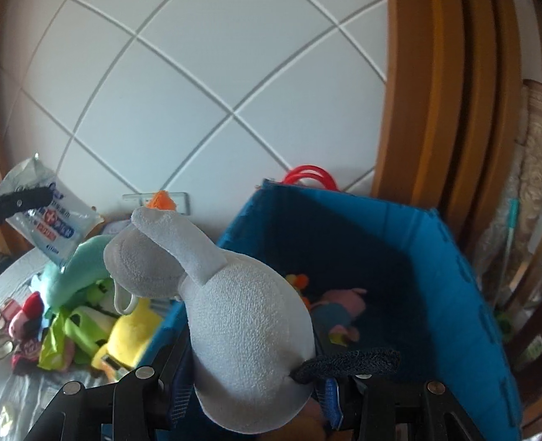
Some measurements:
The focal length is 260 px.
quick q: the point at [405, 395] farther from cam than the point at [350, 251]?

no

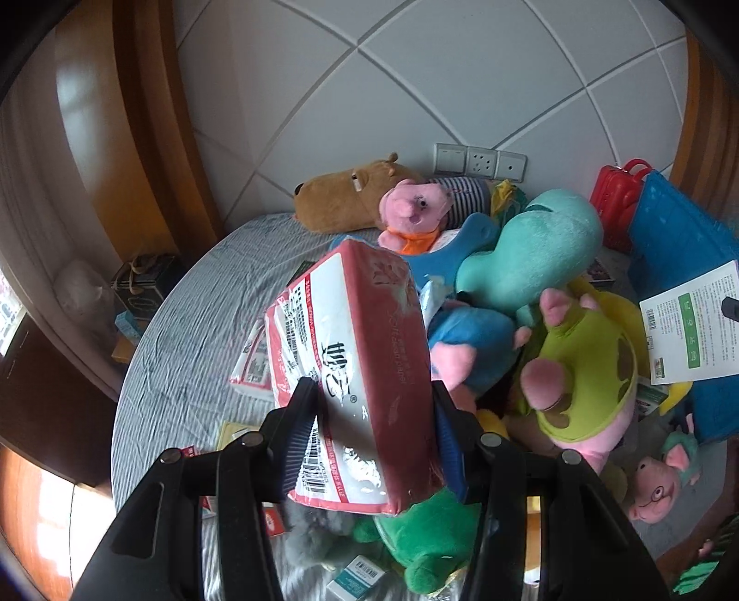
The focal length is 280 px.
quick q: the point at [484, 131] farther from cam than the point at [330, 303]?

yes

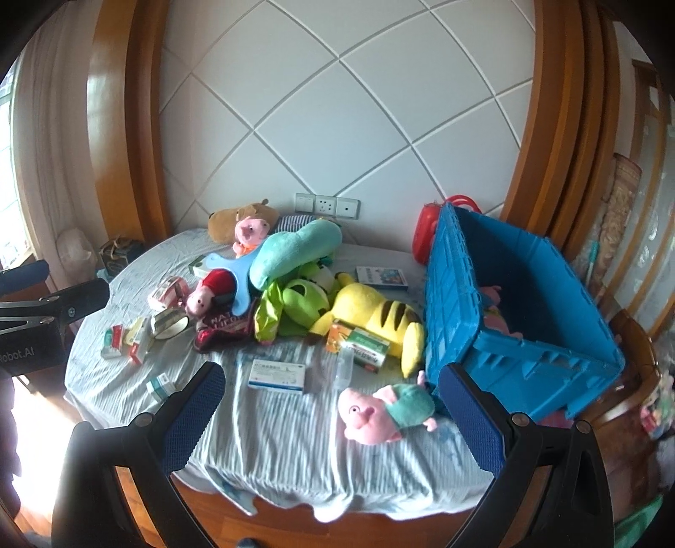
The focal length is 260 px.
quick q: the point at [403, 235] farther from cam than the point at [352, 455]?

yes

